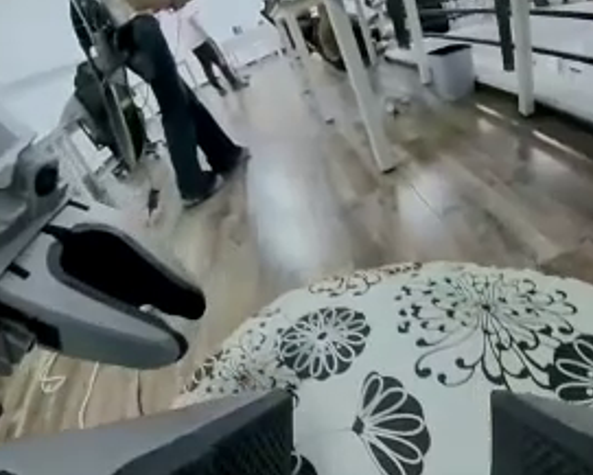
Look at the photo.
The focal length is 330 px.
Question: Checking: how far is pixel (355, 224) from my camera right now? Answer in a sentence.
Answer: I'd say 43.6 in.

Question: depth of pixel (528, 174)
Tell me briefly.
Answer: Maybe 35.4 in.

Question: camera distance: pixel (327, 204) less than pixel (486, 222)?
Answer: Nope.

Question: Does pixel (377, 189) or pixel (322, 160) sit farther from the camera? Answer in a sentence.
Answer: I'd go with pixel (322, 160).

Question: Depth estimate for pixel (589, 163), please. Tell me briefly.
Answer: Somewhere near 31.6 in.

